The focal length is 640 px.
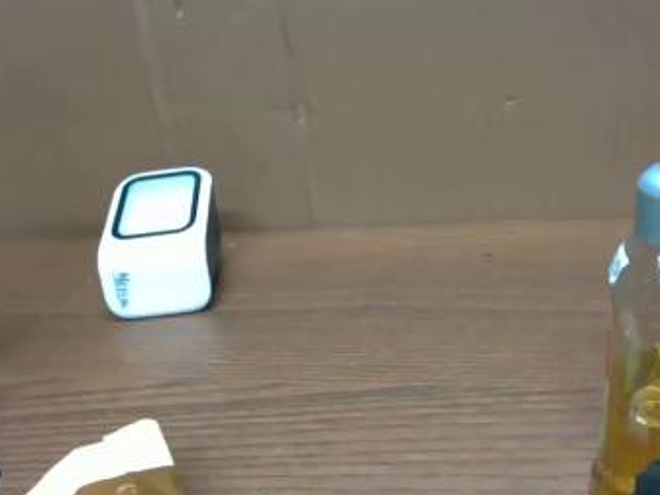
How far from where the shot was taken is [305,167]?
0.630 m

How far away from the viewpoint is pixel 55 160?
0.685 metres

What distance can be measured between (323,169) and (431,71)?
0.139m

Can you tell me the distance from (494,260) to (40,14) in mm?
491

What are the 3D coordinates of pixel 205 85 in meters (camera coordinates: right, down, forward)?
(-0.120, -0.156, 0.615)

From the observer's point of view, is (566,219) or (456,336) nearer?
(456,336)

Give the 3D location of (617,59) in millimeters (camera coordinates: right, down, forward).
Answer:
(241, -157, 533)

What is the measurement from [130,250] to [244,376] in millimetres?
152

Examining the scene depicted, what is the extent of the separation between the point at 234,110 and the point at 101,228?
8.52 inches

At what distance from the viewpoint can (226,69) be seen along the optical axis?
1.983ft

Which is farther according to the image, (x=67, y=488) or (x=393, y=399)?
(x=393, y=399)

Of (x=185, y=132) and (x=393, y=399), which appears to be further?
(x=185, y=132)

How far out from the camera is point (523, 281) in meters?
0.506

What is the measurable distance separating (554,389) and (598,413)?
0.098 feet

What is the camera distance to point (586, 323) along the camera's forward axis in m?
0.441

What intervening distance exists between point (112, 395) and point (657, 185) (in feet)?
1.169

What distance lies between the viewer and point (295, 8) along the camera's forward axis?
568 mm

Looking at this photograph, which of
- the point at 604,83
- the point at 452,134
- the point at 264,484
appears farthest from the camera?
the point at 452,134

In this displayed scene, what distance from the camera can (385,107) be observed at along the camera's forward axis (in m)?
0.589

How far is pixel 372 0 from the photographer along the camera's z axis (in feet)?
1.814

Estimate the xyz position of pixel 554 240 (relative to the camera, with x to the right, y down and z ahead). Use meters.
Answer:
(0.199, -0.006, 0.563)

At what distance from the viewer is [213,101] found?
62.0 centimetres

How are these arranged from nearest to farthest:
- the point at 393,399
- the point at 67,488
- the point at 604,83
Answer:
the point at 67,488
the point at 393,399
the point at 604,83
